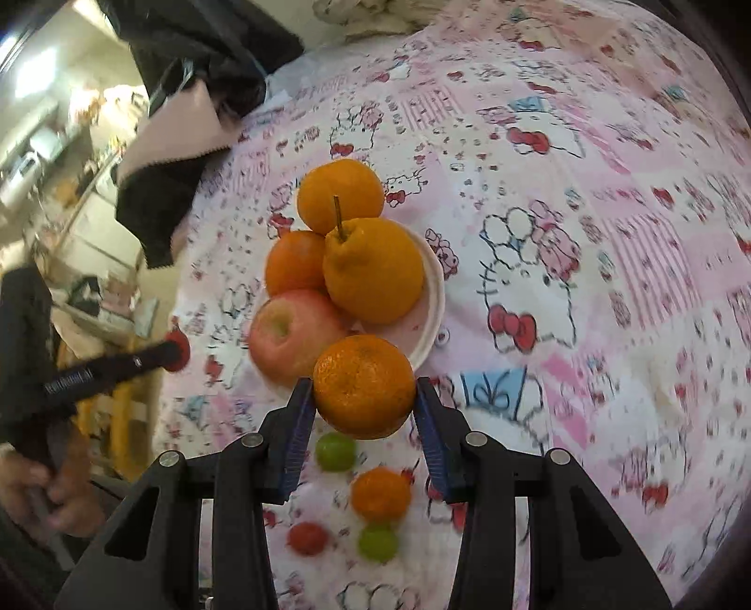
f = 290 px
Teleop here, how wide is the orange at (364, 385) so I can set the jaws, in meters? 0.039 m.
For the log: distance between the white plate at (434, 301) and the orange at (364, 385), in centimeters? 13.8 cm.
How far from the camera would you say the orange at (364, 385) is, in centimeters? 10.1 cm.
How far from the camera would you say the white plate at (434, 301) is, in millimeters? 223 mm.
